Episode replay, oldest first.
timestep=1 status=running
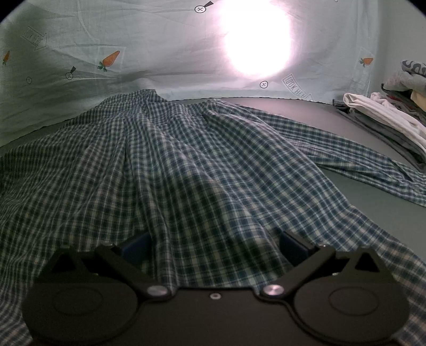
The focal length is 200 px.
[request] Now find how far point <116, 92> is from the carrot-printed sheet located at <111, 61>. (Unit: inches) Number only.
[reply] 3.6
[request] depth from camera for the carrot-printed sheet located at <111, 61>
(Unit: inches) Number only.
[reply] 15.6
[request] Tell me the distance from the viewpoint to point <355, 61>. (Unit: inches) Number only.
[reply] 19.9
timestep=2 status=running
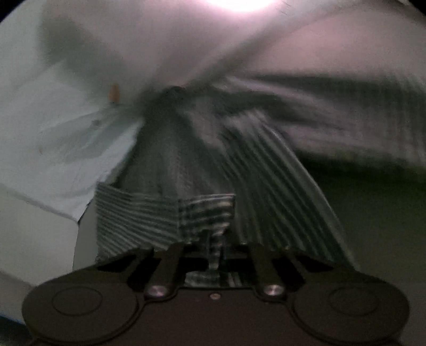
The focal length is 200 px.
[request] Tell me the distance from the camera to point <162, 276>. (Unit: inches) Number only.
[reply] 2.5
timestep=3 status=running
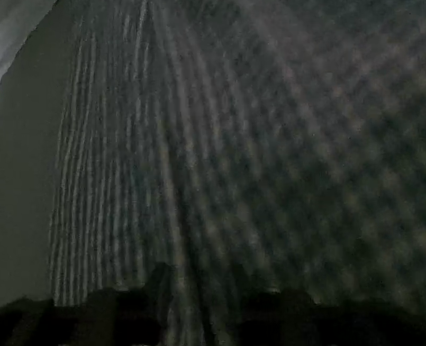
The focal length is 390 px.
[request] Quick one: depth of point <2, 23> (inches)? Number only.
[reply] 25.6
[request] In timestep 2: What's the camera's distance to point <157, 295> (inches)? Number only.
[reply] 2.1
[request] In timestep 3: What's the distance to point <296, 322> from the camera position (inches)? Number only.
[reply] 3.2
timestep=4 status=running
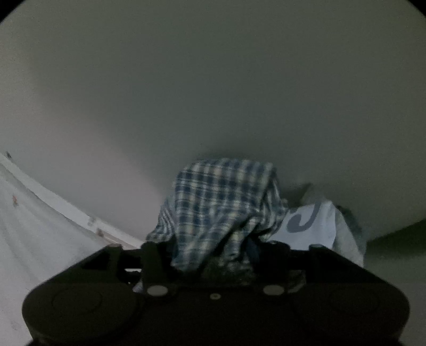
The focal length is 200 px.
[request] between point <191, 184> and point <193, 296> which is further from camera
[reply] point <191, 184>
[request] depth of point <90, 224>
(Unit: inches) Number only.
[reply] 19.7
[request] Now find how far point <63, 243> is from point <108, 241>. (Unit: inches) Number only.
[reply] 5.8
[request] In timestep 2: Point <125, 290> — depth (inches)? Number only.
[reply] 2.1
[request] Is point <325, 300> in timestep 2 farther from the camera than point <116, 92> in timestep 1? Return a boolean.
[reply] False
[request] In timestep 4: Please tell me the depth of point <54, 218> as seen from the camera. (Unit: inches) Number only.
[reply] 17.6
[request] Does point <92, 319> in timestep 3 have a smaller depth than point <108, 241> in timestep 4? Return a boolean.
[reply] True
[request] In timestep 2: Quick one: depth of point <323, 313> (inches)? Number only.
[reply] 1.6
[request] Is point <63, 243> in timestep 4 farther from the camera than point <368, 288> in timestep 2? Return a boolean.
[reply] True
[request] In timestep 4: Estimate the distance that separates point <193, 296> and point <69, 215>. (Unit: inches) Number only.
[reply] 24.2
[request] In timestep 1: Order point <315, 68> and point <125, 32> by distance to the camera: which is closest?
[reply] point <125, 32>
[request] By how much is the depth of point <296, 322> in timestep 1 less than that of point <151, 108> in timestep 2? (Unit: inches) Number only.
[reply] 18.2
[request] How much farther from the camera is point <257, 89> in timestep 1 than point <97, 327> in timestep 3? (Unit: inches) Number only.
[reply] 18.3
